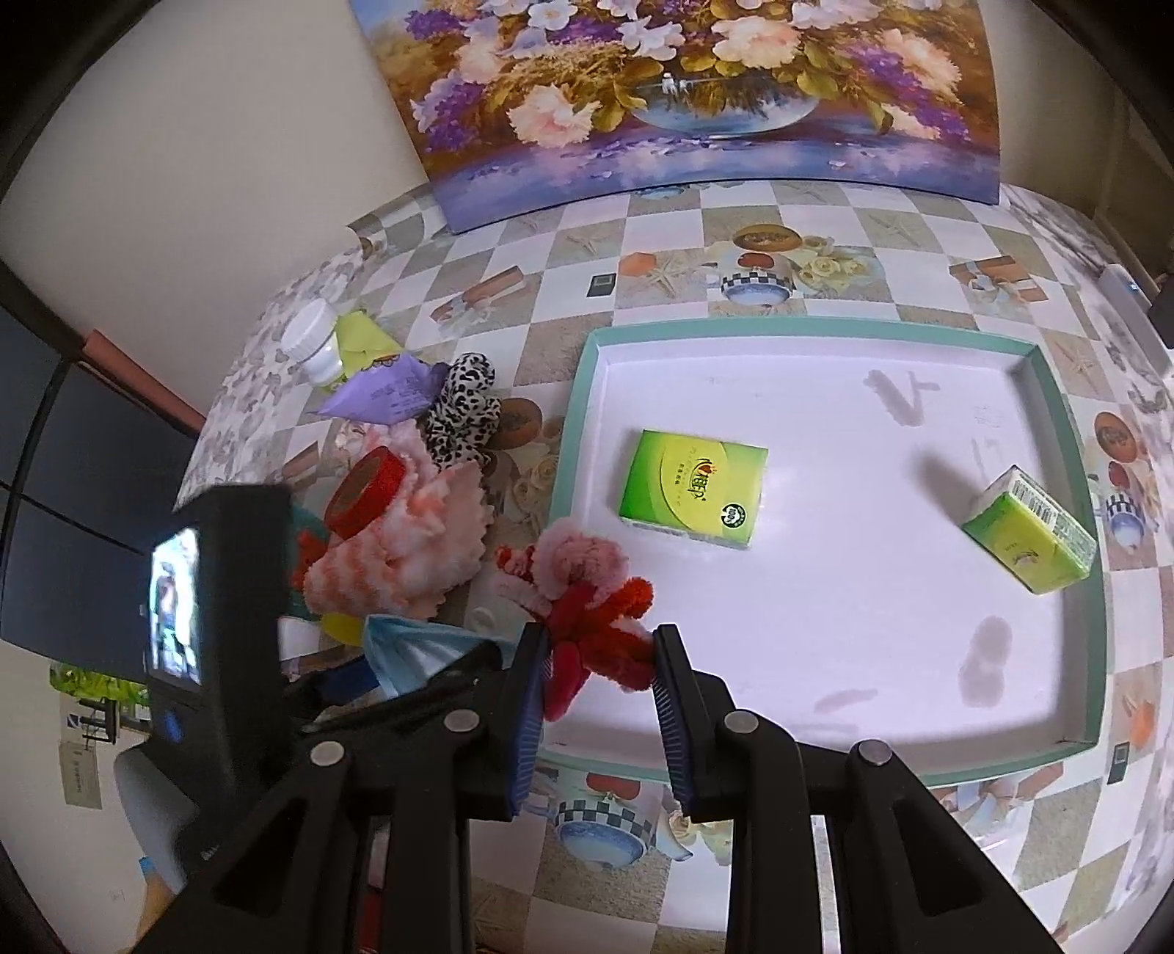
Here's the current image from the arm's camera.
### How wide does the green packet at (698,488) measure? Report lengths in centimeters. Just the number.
6.3

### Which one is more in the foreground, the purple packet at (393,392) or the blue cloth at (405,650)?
blue cloth

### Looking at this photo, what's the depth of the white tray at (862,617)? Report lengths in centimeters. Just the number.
18.0

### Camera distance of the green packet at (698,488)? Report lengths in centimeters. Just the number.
20.1

